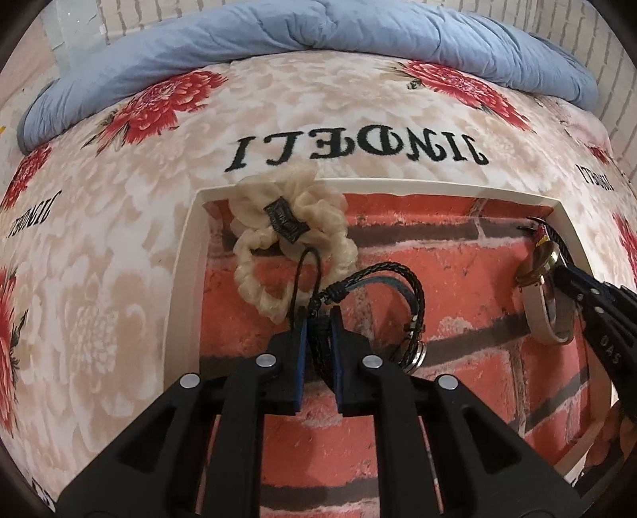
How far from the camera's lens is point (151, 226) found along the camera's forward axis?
166 millimetres

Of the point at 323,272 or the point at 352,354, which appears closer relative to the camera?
the point at 352,354

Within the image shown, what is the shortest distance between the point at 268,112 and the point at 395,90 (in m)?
0.19

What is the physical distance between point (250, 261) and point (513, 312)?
18.5 cm

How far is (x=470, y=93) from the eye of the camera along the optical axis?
0.32 m

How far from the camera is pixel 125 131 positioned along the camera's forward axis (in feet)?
0.82

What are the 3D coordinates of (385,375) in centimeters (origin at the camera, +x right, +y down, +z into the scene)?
(2.1, 3.8, 6.8)

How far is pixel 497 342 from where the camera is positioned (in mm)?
125

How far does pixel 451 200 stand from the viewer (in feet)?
0.53

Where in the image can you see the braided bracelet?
(382, 279)

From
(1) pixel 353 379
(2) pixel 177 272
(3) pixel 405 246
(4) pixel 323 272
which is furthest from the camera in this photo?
(3) pixel 405 246

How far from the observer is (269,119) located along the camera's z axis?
237 millimetres

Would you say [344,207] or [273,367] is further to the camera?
[344,207]

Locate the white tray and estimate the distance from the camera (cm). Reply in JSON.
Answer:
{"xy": [187, 255], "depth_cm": 12.3}

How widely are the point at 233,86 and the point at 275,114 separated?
14.3cm

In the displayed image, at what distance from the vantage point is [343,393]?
0.07 metres

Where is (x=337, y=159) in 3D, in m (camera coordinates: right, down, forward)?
(0.017, -0.081, 0.202)

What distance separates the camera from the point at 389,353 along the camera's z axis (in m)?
0.12

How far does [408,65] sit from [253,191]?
47.7cm
